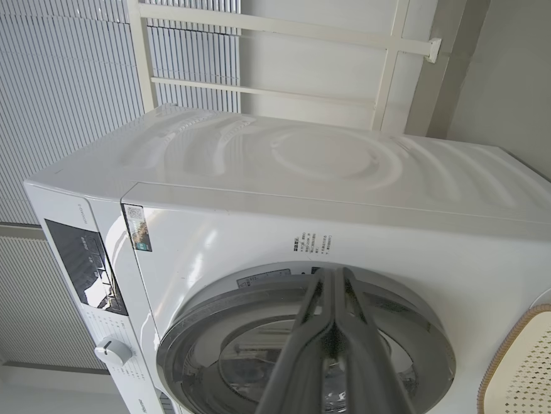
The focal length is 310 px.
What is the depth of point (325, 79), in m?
1.087
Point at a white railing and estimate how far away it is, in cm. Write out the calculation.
Location: (326, 35)
Edge pixels: (136, 65), (394, 65)
Apparent span = 394 - 136 = 258 px
Actual span: about 84.9 cm
Depth = focal length * actual span / apparent span = 310 * 84.9 / 258 = 102.0 cm
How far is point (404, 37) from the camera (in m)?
1.036
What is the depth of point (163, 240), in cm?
39.9
